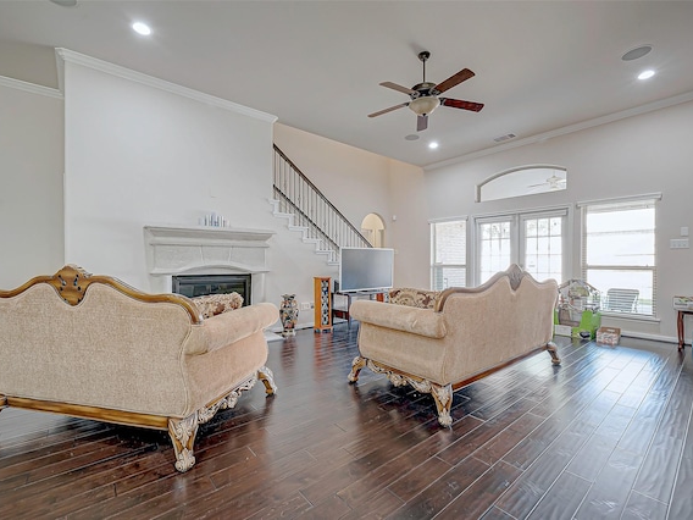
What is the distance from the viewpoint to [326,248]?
6802 millimetres

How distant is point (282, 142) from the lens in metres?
7.06

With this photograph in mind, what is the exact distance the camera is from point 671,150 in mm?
4648

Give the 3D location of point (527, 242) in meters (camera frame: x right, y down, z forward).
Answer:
(3.37, -0.33, 6.21)

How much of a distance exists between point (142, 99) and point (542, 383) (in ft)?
18.4

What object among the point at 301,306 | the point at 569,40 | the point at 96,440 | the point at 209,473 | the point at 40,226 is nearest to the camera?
the point at 209,473

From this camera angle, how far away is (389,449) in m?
2.07

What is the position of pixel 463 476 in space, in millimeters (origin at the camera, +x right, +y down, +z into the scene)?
(630, 1172, 1809)

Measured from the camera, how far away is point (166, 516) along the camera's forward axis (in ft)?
4.96

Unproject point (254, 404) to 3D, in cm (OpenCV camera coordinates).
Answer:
(-75, 118, 274)

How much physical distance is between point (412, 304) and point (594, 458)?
145 cm

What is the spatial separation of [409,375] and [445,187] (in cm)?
564

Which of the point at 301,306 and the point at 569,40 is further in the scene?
the point at 301,306

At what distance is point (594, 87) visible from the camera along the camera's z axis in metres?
4.30

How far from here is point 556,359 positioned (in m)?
3.77

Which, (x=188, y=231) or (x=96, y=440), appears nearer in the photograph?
(x=96, y=440)

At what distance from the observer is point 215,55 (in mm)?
3714

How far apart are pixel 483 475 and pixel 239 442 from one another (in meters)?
1.47

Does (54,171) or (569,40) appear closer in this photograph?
(569,40)

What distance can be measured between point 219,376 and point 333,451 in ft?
2.91

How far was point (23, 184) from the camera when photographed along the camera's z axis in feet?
13.9

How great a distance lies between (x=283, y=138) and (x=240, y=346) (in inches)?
220

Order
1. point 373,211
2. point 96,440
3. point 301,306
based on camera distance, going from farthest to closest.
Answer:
point 373,211, point 301,306, point 96,440
